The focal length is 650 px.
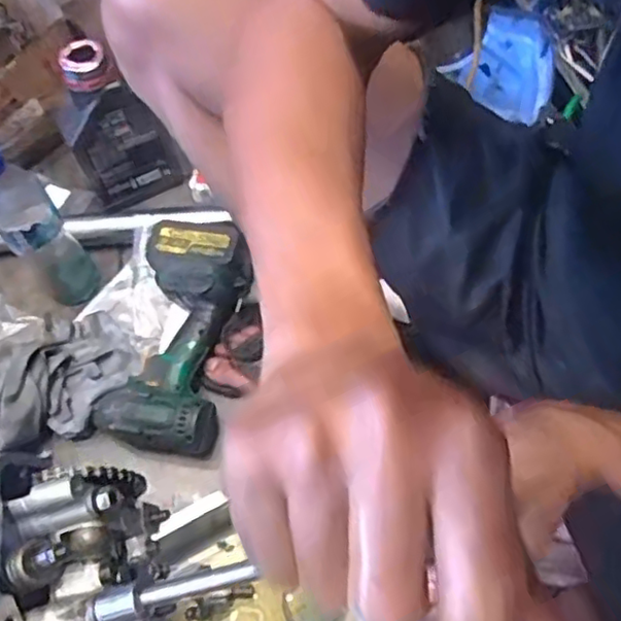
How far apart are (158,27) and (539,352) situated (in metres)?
0.342

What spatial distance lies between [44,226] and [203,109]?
309 mm

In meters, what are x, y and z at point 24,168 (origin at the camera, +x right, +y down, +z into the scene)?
(-0.385, -0.190, 0.900)

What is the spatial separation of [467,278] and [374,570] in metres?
0.347

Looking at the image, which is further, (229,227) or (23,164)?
(23,164)

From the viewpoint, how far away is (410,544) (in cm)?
15.6

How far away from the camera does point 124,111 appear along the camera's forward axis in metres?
0.767

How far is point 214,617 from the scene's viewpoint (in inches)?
24.39

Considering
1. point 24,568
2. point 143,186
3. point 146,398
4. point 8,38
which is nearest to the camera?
point 24,568

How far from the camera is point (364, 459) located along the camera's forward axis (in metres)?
0.159

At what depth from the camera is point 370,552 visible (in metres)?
0.157

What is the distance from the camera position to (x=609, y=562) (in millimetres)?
432

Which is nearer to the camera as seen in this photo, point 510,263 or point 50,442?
point 510,263

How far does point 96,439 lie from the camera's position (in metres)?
0.729

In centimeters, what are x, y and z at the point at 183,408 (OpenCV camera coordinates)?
(-12.9, 10.0, 66.2)

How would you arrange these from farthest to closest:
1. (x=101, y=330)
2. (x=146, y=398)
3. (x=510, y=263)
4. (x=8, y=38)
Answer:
(x=8, y=38)
(x=101, y=330)
(x=146, y=398)
(x=510, y=263)

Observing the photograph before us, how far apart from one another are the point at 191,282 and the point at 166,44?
0.305 m

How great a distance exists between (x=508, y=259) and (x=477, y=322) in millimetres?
52

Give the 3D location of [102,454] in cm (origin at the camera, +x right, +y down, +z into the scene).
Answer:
(-23.3, 16.2, 72.7)

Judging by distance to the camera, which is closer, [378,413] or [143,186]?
[378,413]

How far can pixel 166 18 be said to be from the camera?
17.46 inches

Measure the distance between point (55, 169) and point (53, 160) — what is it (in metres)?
0.013

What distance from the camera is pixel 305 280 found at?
247 mm
